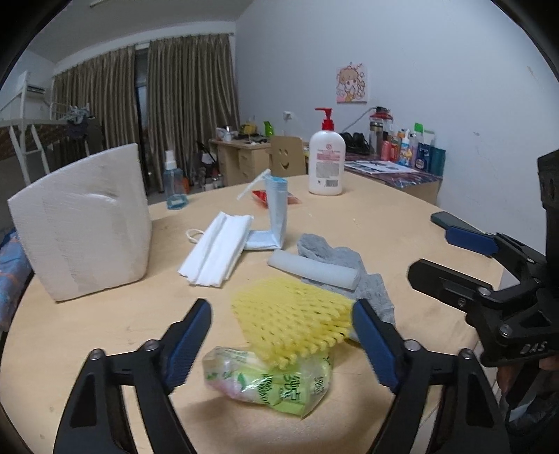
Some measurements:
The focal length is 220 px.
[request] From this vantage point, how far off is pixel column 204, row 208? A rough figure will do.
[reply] about 41 cm
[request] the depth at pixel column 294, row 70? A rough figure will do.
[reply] about 156 cm
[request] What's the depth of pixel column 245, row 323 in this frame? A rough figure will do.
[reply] about 13 cm
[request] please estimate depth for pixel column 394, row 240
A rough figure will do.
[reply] about 30 cm
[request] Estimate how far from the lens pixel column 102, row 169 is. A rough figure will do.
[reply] about 15 cm
